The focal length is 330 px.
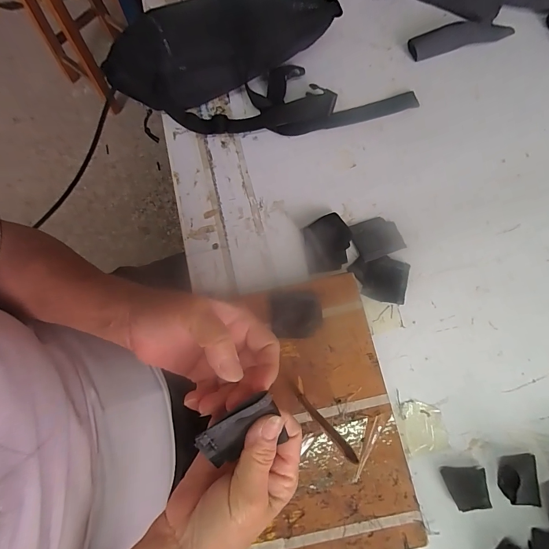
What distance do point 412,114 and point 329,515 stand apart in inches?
18.84

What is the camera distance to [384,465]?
1.084 ft

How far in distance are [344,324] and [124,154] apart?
129.2 centimetres

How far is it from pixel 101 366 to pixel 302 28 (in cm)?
45.3

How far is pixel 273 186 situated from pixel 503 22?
0.411 meters

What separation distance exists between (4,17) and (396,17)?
6.808 ft

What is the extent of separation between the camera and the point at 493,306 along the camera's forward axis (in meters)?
0.378

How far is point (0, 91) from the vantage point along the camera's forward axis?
1518 millimetres

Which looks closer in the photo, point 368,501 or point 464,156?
point 368,501

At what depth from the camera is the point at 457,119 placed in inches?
17.11

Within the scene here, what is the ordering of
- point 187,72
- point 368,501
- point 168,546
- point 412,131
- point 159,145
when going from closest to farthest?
point 168,546, point 368,501, point 187,72, point 412,131, point 159,145

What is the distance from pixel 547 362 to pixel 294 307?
0.936 ft

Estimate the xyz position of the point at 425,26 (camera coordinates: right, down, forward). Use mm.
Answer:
(209, -343, 459)

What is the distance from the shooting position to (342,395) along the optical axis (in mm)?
348

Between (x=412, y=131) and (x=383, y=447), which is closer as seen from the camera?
(x=383, y=447)

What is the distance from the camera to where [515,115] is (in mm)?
438

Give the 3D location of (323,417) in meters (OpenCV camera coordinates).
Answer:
(0.051, 0.148, 0.343)

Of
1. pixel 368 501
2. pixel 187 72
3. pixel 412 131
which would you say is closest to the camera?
pixel 368 501

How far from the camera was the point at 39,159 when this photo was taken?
137.2 centimetres

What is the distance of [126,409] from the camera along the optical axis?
1.065 ft

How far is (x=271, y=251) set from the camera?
1.303ft

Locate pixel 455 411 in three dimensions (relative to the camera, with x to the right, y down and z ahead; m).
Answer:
(0.193, 0.146, 0.353)
